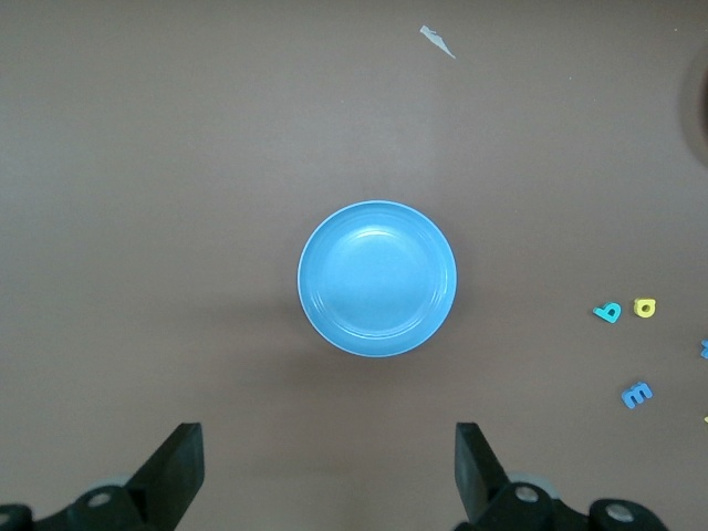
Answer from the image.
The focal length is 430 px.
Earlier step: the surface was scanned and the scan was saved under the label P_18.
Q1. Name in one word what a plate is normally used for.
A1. Eating

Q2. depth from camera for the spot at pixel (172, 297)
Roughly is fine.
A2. The spot at pixel (172, 297) sits about 555 millimetres away.

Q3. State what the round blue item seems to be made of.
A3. It seems to be made of smooth, slightly shiny plastic.

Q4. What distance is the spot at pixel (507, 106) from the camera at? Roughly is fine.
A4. Somewhere near 532 millimetres.

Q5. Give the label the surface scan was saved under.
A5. P_18

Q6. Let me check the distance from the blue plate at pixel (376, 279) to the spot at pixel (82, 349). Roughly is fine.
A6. Looks like 399 millimetres.

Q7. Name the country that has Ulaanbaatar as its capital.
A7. Ulaanbaatar is the capital of Mongolia.

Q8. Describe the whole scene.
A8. A round blue plate sits near the middle of a plain grey-brown surface. A few small colourful pieces, some shaped like letters, lie on the right, and a pale scrap is near the top. Two black gripper fingers reach in from the bottom corners.

